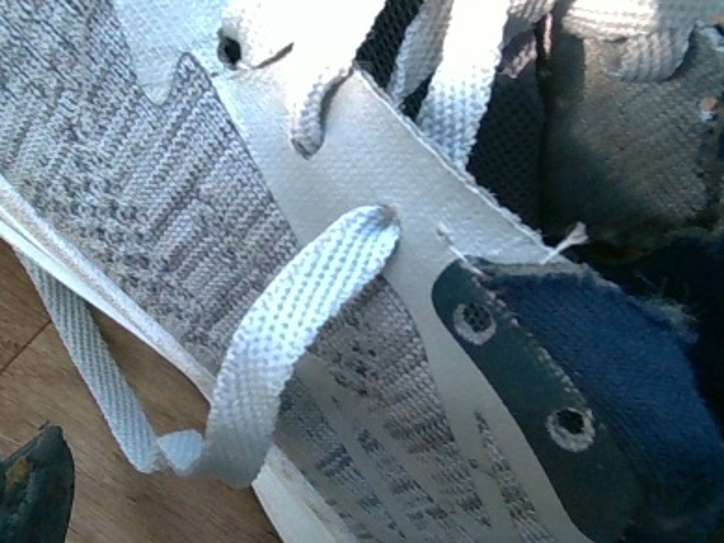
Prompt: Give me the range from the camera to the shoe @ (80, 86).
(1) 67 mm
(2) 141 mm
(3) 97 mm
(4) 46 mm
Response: 3

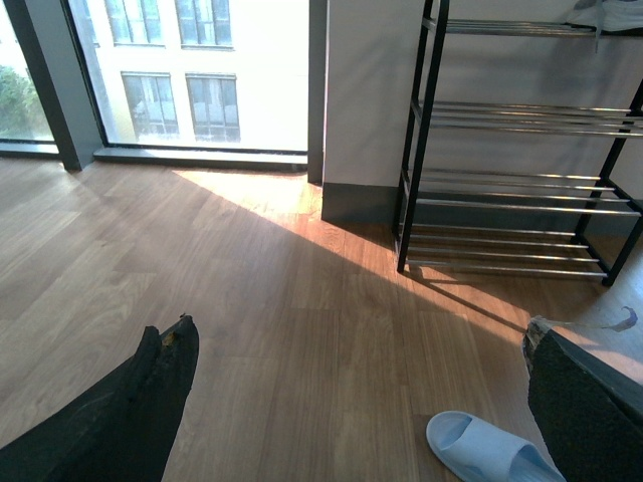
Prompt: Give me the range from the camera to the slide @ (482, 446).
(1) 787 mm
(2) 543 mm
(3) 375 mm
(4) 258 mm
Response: 2

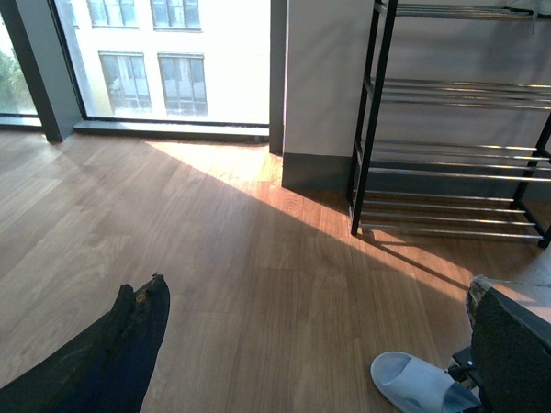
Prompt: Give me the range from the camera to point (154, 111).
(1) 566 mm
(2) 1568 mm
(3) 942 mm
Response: 2

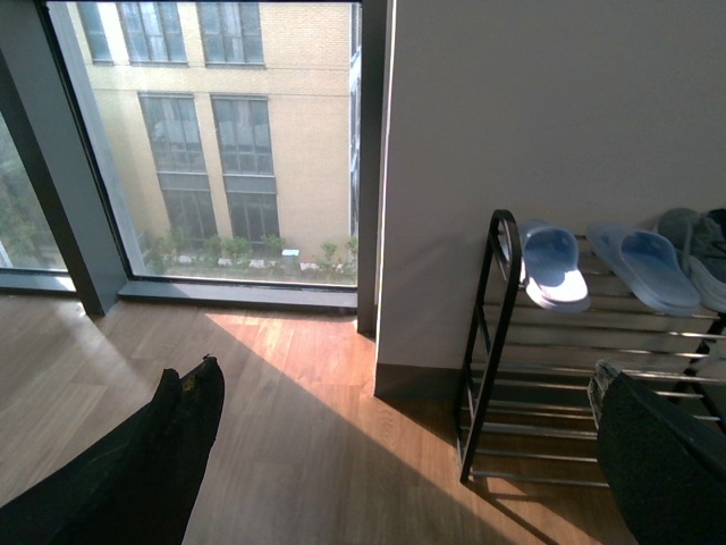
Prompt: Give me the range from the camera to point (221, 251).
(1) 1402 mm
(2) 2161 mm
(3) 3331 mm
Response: 1

